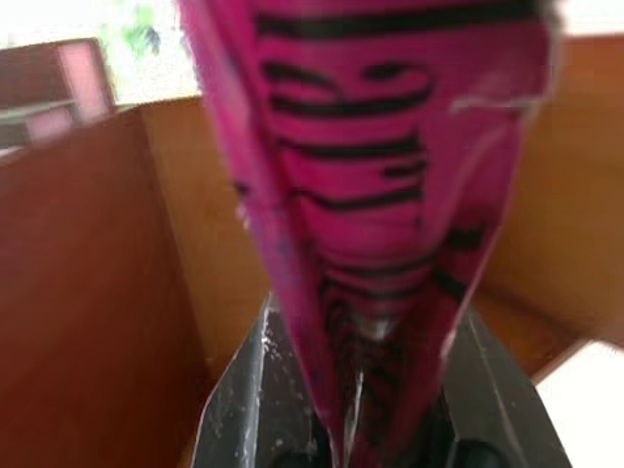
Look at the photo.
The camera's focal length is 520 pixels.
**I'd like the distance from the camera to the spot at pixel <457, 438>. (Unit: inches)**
Depth: 2.4 inches.

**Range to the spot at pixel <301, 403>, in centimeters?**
It's about 6.4 centimeters away.

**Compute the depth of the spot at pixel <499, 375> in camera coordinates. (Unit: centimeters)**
It's 6.8 centimeters away.

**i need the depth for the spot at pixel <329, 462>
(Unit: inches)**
Its depth is about 2.6 inches.

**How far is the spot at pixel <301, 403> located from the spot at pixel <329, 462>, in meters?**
Roughly 0.009 meters in a straight line.

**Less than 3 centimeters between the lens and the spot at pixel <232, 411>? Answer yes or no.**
No.

